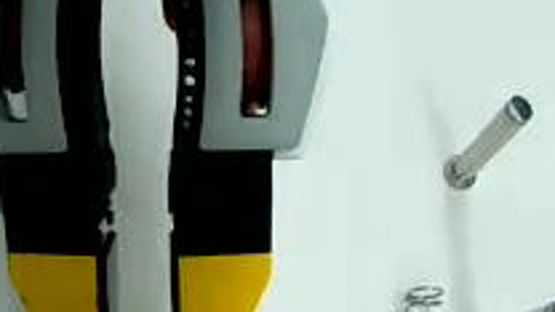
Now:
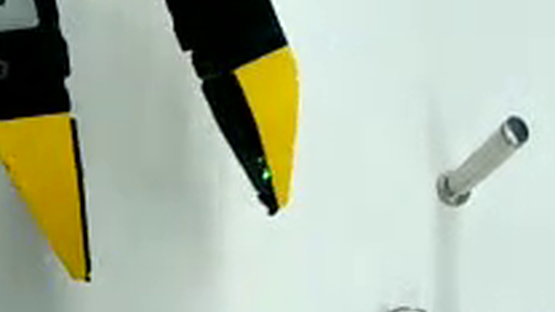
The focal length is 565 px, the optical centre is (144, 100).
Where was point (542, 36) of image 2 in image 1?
[535, 25]
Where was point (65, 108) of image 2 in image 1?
moved
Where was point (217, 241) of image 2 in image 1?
hidden
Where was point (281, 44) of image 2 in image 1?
moved
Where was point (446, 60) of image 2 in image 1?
[445, 50]
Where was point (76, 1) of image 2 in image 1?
hidden
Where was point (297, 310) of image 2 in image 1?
[317, 296]
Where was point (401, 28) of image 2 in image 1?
[399, 21]
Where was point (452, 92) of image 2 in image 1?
[452, 80]
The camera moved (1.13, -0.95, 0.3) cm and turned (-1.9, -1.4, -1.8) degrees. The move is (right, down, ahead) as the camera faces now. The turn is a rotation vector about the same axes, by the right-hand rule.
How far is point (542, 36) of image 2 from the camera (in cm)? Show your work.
Same point in image 1: (535, 25)
Lens distortion: too large to triangulate
Depth ~ 27.3 cm
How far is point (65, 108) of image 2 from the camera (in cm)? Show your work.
Same point in image 1: it moved, so can't triangulate
Depth ~ 14.9 cm
